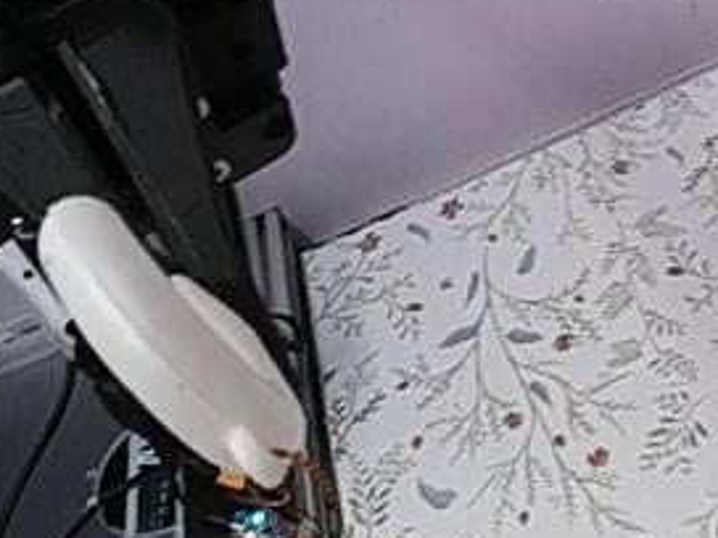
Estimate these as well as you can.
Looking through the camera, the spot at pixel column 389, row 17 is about 0.623 m away.
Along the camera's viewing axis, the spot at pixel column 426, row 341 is 0.563 m out.
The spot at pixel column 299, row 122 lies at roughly 0.668 m from the camera.
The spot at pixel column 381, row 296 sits 0.605 m from the camera.
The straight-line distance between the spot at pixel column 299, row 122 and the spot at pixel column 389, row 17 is 0.106 m.
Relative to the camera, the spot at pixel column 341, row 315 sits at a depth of 0.608 m.
